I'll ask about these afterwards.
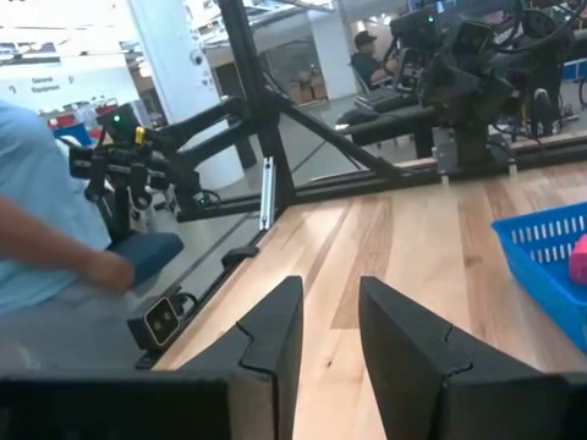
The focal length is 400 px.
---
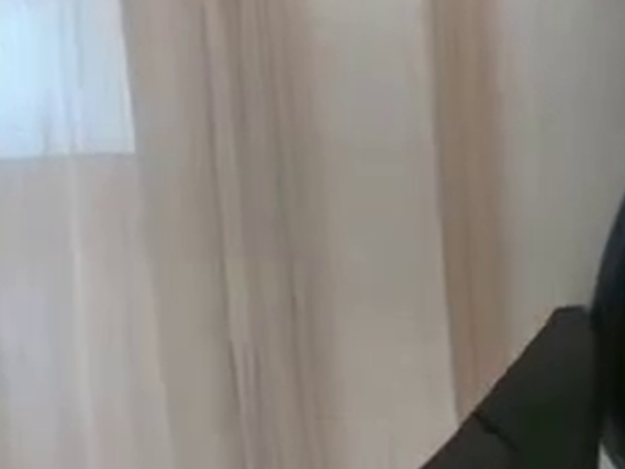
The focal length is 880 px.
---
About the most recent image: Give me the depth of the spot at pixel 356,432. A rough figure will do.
about 115 mm
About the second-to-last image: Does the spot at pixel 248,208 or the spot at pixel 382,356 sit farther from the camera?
the spot at pixel 248,208
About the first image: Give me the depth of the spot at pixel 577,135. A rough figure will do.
about 687 mm
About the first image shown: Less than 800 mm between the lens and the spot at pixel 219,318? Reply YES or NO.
YES
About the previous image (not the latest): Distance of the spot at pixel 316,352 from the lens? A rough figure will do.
about 377 mm
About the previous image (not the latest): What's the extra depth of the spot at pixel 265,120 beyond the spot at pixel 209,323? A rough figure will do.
about 295 mm
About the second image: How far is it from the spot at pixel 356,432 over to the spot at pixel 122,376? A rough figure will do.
about 34 mm
